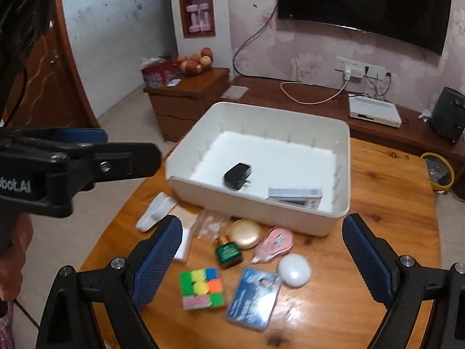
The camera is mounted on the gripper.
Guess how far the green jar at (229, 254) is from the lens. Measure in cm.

approximately 28.4 cm

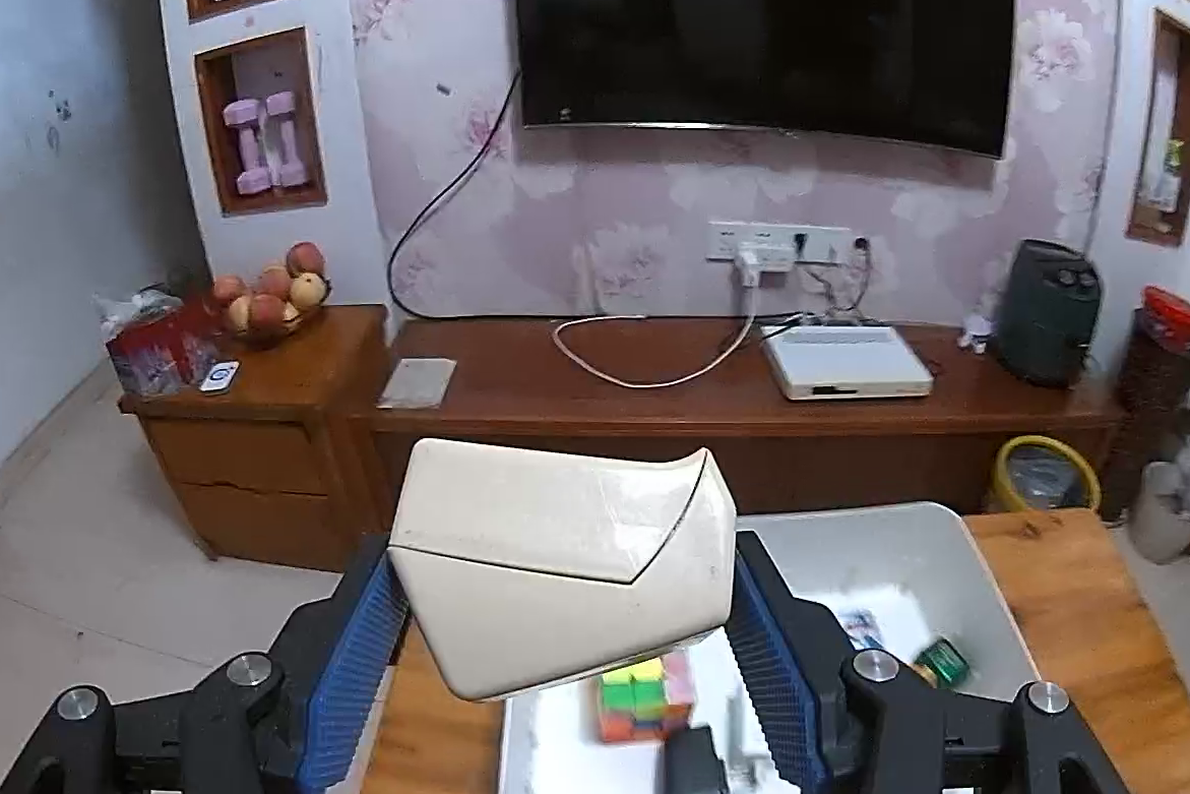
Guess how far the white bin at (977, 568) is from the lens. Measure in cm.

approximately 33.2 cm

